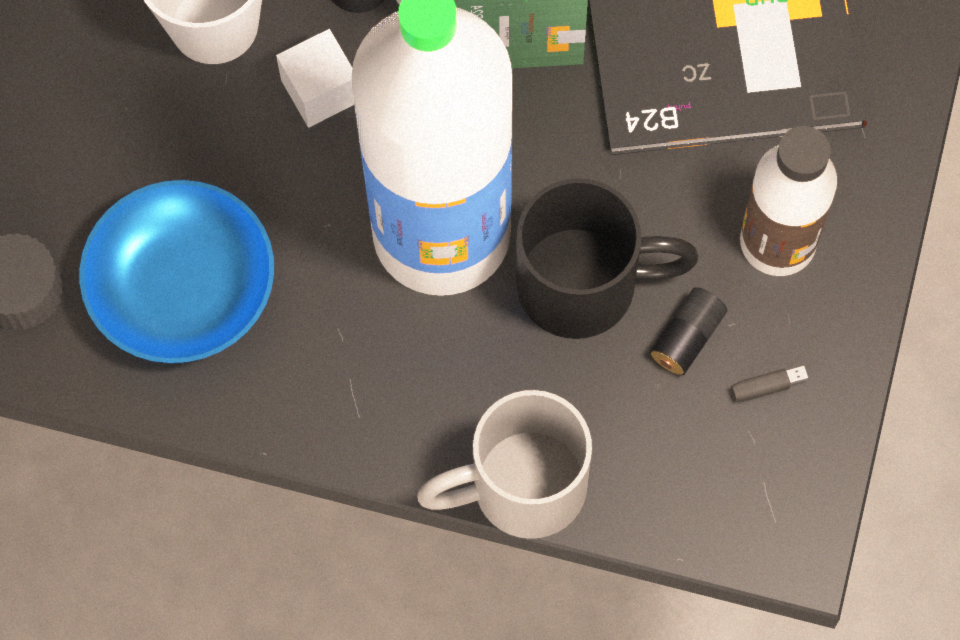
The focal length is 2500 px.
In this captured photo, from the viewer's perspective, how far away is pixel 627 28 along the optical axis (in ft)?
5.316

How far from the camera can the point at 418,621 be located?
2.241m

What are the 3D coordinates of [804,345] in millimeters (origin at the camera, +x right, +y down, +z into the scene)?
(203, 16, 1560)

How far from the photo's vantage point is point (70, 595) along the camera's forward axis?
225.1 cm

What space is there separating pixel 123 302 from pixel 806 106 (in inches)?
17.81

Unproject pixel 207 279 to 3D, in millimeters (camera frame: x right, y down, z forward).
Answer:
(-172, -26, 1574)

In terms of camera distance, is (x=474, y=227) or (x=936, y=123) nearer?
(x=474, y=227)

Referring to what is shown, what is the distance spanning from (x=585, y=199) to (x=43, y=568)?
910 millimetres

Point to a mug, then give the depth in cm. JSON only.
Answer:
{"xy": [586, 254], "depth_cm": 157.7}

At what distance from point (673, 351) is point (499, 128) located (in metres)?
0.227

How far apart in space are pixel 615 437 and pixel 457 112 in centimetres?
28.9

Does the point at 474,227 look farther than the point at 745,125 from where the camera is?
No

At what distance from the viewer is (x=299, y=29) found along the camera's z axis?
5.365 feet

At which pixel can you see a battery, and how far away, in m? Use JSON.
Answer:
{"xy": [688, 331], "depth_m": 1.537}

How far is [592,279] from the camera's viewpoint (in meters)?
1.572

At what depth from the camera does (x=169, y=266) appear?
1577 mm

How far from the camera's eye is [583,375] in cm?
155.5

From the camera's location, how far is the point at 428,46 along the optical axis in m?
1.298
